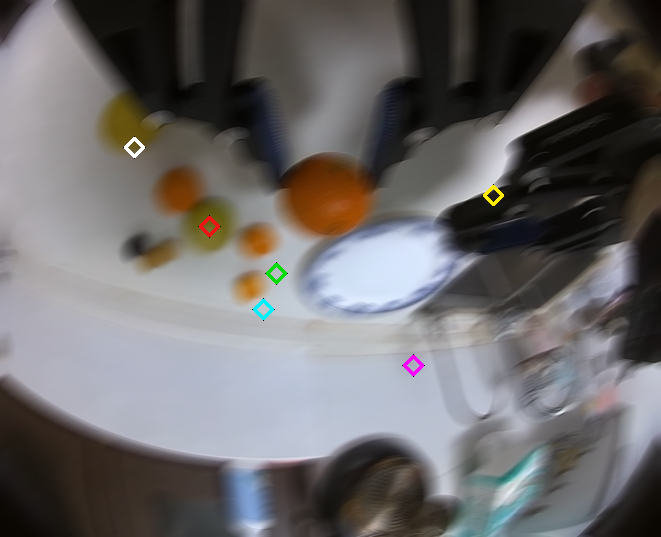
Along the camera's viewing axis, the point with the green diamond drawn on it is 32.0 cm out.
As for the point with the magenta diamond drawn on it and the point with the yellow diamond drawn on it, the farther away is the point with the magenta diamond drawn on it.
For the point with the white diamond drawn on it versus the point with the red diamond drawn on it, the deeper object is the point with the red diamond drawn on it.
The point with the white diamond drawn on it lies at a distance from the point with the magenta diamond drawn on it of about 57.8 cm.
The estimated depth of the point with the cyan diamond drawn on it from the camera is 39.2 cm.
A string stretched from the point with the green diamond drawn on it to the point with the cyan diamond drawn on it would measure 10.3 cm.
